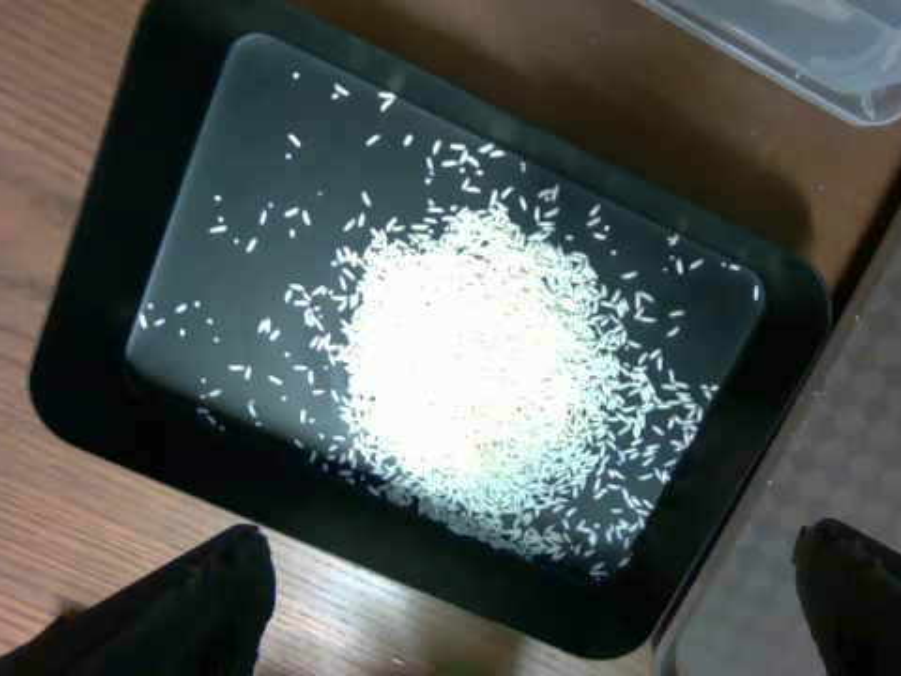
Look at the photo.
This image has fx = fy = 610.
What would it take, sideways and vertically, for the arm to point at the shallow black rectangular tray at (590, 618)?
2.8 centimeters to the right, then 16.4 centimeters down

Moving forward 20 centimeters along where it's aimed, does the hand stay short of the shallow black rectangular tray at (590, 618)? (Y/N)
N

